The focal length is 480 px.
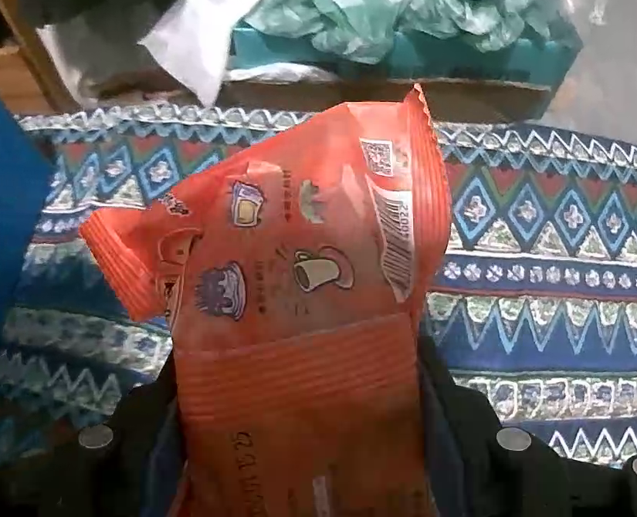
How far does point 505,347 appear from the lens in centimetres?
27.4

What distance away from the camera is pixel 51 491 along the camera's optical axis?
62mm

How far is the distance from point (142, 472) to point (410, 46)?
41.1 centimetres

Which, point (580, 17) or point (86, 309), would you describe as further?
point (580, 17)

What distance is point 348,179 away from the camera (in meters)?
0.110

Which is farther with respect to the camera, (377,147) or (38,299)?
(38,299)

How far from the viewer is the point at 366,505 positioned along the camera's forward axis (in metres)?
0.094

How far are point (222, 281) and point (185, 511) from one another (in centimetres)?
5.5

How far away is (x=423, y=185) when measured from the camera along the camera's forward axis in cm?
11.3

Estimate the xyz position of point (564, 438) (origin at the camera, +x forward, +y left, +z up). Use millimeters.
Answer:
(248, -149, -111)

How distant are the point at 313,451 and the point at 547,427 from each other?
218 mm

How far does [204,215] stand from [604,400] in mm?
274

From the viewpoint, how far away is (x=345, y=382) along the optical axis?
9.8cm

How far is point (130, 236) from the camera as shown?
11.0 centimetres

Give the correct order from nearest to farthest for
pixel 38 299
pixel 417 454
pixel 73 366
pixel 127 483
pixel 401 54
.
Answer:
pixel 127 483 < pixel 417 454 < pixel 73 366 < pixel 38 299 < pixel 401 54

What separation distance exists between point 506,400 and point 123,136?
12.50 inches

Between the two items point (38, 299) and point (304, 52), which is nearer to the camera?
point (38, 299)

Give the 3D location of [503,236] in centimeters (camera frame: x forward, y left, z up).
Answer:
(29.4, -12.0, 1.3)

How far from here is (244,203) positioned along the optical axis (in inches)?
4.20

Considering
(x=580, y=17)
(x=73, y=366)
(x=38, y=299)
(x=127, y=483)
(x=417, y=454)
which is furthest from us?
(x=580, y=17)

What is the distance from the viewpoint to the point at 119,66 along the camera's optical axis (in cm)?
70.1

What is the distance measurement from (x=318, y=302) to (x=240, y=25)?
0.369 m

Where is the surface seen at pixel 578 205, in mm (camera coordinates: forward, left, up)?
(293, -180, 34)
